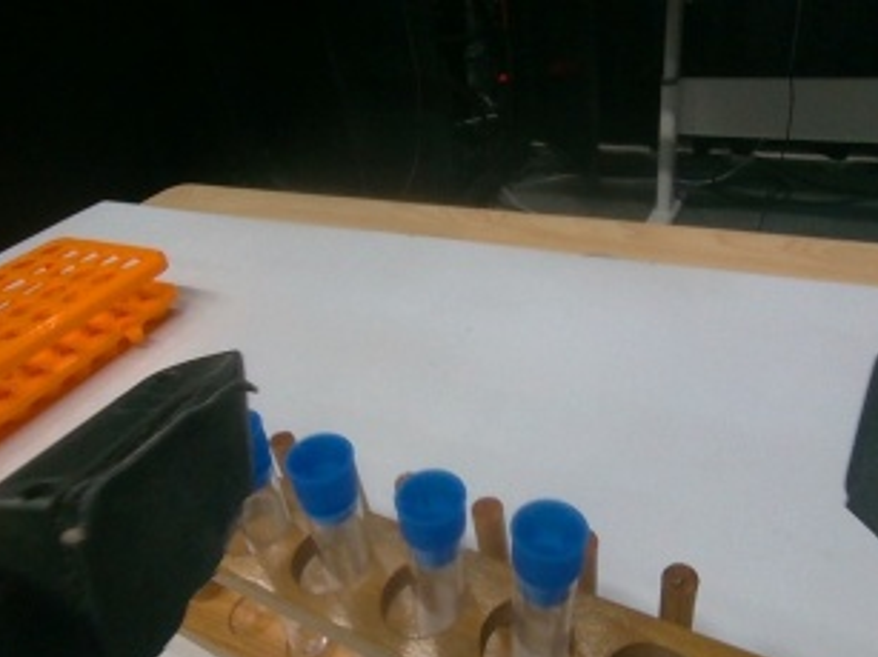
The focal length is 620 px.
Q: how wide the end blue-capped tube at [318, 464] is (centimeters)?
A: ~1.5 cm
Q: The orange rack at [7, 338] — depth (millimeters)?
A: ~375 mm
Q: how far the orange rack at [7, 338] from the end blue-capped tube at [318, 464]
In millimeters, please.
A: ~335 mm
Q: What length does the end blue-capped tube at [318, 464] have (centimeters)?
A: ~2.2 cm
